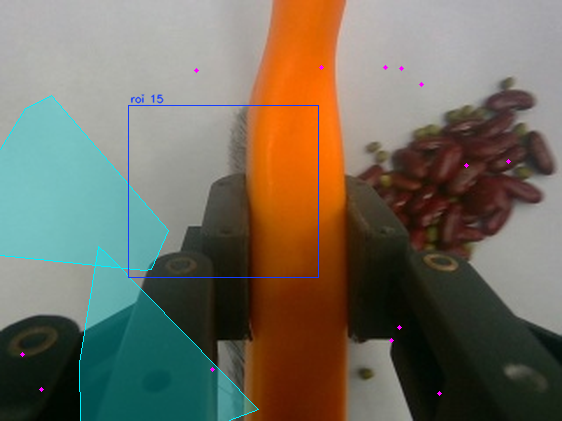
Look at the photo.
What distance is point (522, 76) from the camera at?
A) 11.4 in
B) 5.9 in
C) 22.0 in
B
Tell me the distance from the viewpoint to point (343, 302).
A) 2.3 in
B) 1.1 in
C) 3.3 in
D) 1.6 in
C
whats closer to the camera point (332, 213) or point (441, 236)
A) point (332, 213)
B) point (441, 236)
A
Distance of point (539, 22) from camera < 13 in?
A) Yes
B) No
A
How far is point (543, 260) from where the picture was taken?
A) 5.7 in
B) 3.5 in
A
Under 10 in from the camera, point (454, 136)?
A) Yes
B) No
A
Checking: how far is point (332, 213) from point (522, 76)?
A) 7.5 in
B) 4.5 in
B
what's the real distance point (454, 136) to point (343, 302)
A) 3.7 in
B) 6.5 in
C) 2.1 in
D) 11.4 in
A
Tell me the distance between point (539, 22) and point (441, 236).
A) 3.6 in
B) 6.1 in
A
